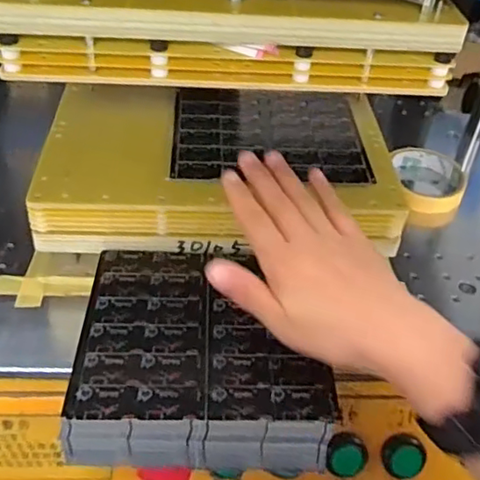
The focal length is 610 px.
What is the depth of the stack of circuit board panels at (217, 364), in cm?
43.6
